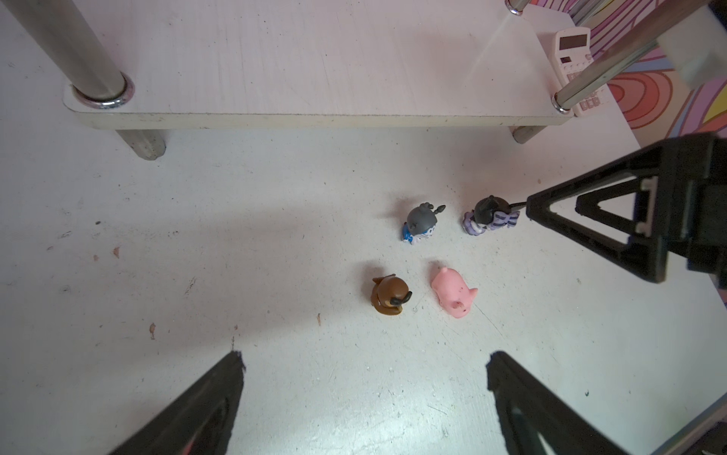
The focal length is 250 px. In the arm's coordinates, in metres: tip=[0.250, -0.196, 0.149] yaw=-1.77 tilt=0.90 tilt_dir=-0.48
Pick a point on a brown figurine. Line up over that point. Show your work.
Brown figurine: at (392, 292)
Where the gripper would land: (311, 347)
Gap right in the image: about 0.057 m
Gap up in the image: about 0.039 m
Image right, in the arm's axes = (cos(yaw), sin(yaw)) = (cos(-1.77), sin(-1.77)) = (-0.198, -0.980)
Image up, in the arm's axes = (-sin(yaw), cos(yaw)) = (0.980, -0.198)
Move = gap right * image right + gap up * image up = 0.057 * (-0.198, -0.980) + 0.039 * (0.980, -0.198) = (0.027, -0.064) m
Target = tip + move = (0.250, -0.196) + (0.027, -0.064) = (0.277, -0.260) m
Length of the move = sqrt(0.027^2 + (-0.064)^2) = 0.069 m
Lined up before the move (within 0.02 m)? 0.069 >= 0.02, so no
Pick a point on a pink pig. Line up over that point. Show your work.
Pink pig: at (455, 296)
Where the gripper would land: (311, 347)
Gap right in the image: about 0.130 m
Gap up in the image: about 0.042 m
Image right, in the arm's axes = (cos(yaw), sin(yaw)) = (cos(-1.77), sin(-1.77)) = (-0.198, -0.980)
Image up, in the arm's axes = (-sin(yaw), cos(yaw)) = (0.980, -0.198)
Move = gap right * image right + gap up * image up = 0.130 * (-0.198, -0.980) + 0.042 * (0.980, -0.198) = (0.015, -0.136) m
Target = tip + move = (0.250, -0.196) + (0.015, -0.136) = (0.265, -0.332) m
Length of the move = sqrt(0.015^2 + (-0.136)^2) = 0.137 m
Lined up before the move (within 0.02 m)? 0.137 >= 0.02, so no
